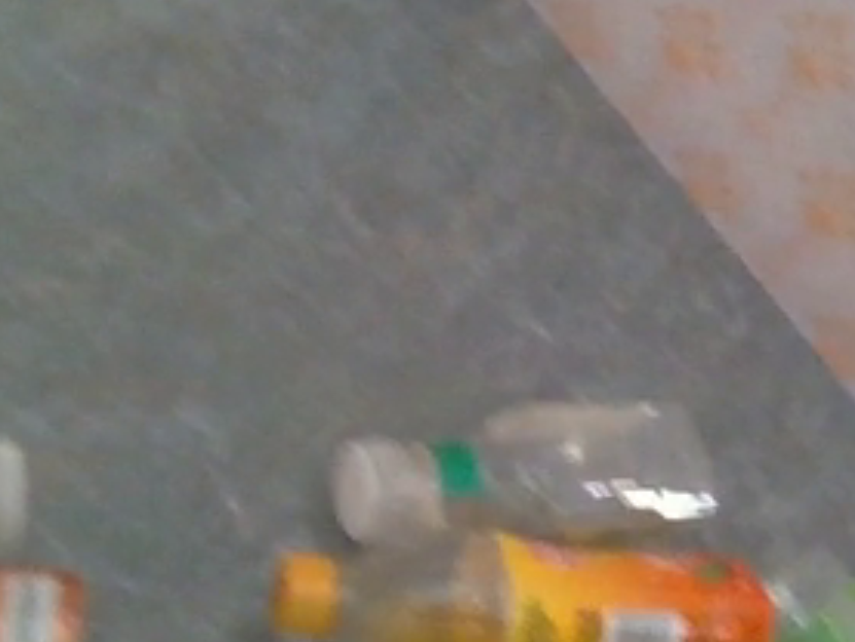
Question: In the photo, is the white-capped bottle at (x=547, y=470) right or left of the white cap at (x=384, y=479)?
Answer: right

Question: Is the width of the white cap at (x=384, y=479) larger than 2 centimetres?
Answer: yep

